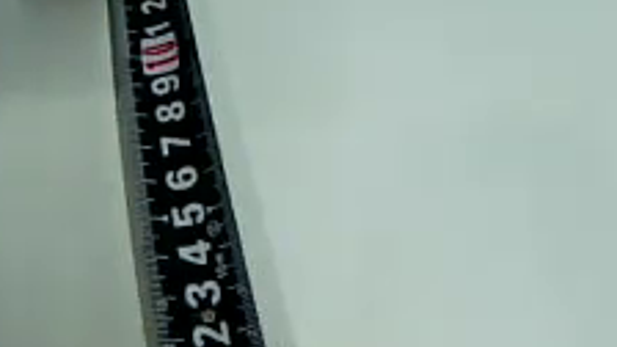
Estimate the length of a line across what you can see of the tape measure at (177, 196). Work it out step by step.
Actual span ≈ 2.6 cm
Edges: (128, 208), (227, 185)
Span in the image = sqrt((227 - 128)^2 + (208 - 185)^2) = 102 px
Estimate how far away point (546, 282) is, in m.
0.135
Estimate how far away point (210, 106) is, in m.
0.159
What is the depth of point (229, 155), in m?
0.161
